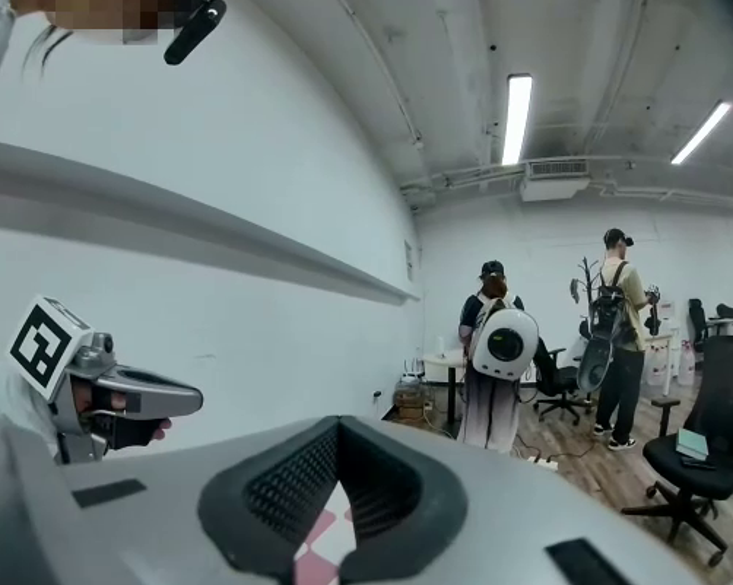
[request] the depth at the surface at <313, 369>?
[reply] 4.0 ft
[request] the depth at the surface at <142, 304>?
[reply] 1.6 ft
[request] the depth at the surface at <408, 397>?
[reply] 7.7 ft
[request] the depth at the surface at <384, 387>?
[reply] 7.2 ft
